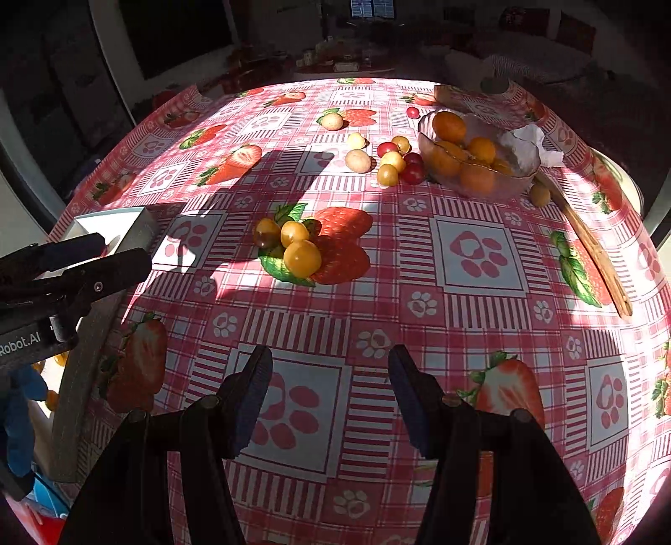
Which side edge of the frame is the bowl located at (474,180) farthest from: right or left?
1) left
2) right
1) left

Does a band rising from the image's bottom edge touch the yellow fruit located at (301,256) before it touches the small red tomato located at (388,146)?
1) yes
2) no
1) yes

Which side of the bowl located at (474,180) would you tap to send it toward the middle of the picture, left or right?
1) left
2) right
2) right

